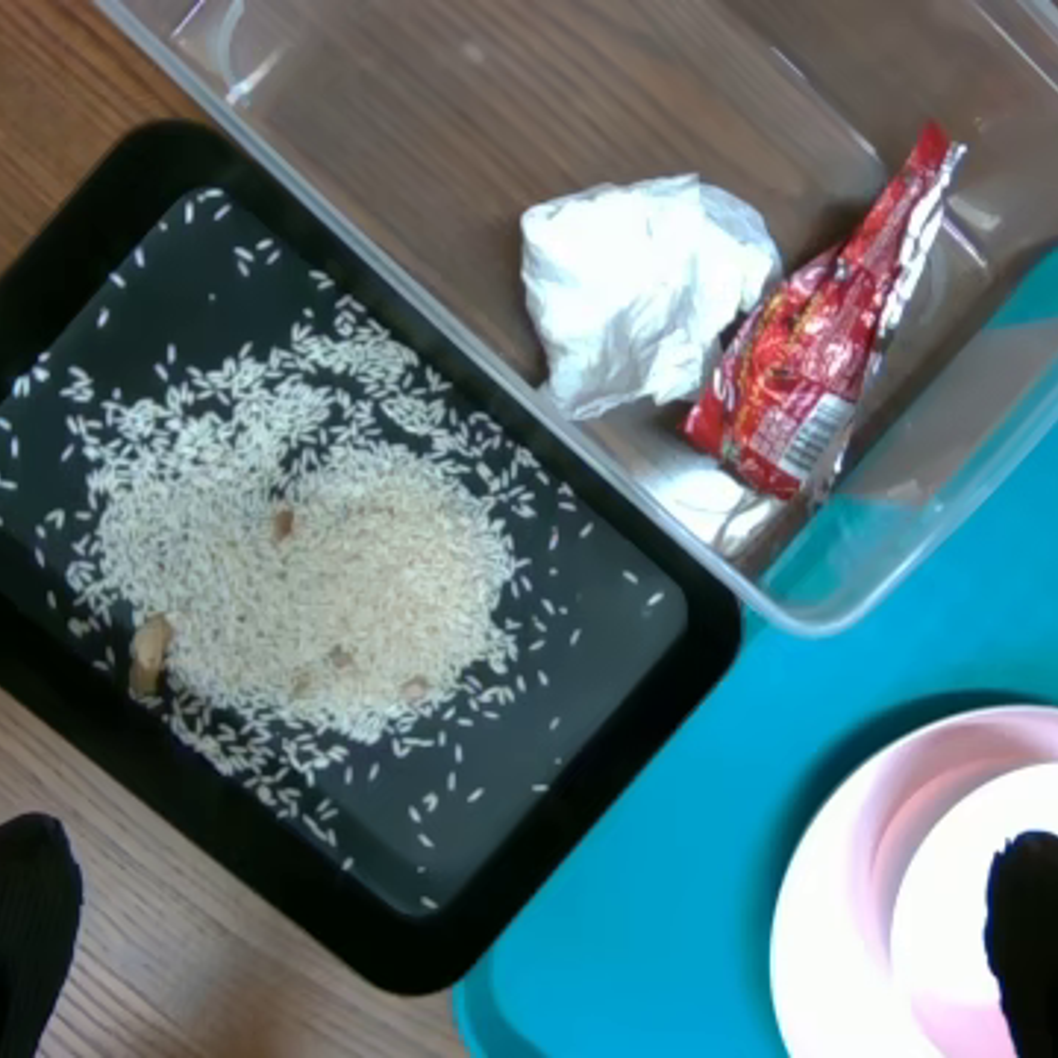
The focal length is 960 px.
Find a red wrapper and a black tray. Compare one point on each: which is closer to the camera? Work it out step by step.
Red wrapper: at (774, 412), depth ≈ 32.8 cm
Black tray: at (589, 724), depth ≈ 36.8 cm
Depths: 32.8 < 36.8
Closer to the camera: red wrapper
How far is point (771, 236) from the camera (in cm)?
32.9
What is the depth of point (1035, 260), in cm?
33.8
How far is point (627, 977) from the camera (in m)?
0.371
